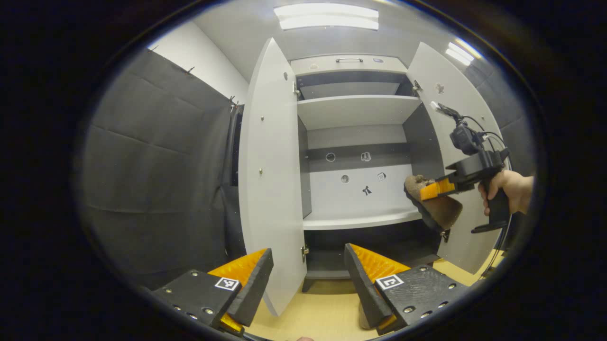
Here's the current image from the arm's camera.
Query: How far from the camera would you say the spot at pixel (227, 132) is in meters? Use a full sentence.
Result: Seen from the camera, the spot at pixel (227, 132) lies at a depth of 1.127m.
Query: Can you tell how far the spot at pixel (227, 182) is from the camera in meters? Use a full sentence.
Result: From where the picture was taken, the spot at pixel (227, 182) is about 0.953m away.
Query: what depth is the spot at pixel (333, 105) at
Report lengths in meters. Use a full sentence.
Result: The spot at pixel (333, 105) has a depth from the camera of 0.501m.
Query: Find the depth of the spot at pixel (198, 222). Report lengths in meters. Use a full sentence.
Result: Measured from the camera, the spot at pixel (198, 222) is 0.696m away.
